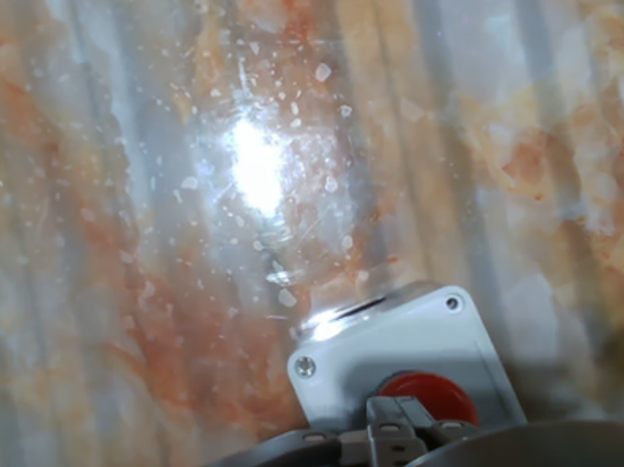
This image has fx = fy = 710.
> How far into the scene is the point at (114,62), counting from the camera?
330mm
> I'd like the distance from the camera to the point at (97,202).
327mm
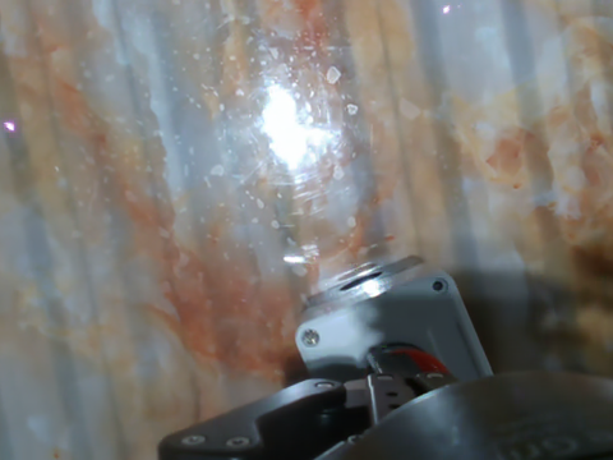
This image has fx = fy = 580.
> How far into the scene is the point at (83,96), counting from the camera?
311mm
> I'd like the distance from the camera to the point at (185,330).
317mm
